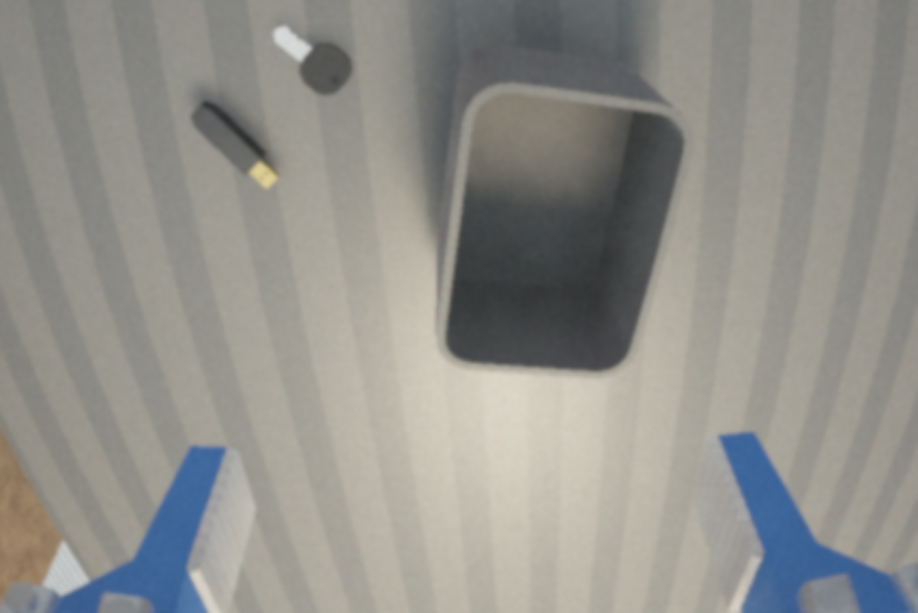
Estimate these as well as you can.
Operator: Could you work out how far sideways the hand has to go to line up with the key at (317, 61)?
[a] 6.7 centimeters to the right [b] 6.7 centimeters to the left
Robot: [b] 6.7 centimeters to the left
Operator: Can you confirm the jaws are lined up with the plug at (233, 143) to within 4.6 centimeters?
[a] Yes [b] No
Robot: [b] No
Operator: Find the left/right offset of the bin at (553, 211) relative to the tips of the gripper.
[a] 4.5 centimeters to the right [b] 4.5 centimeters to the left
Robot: [a] 4.5 centimeters to the right
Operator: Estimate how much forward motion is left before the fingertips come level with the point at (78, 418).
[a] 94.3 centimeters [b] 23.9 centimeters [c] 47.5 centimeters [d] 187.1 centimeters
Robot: [b] 23.9 centimeters
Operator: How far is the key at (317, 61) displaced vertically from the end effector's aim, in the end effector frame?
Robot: 1.0 centimeters up
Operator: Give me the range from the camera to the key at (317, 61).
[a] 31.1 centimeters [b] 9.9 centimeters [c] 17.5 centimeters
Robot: [a] 31.1 centimeters
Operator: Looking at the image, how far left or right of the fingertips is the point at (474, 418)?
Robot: 0.6 centimeters to the right
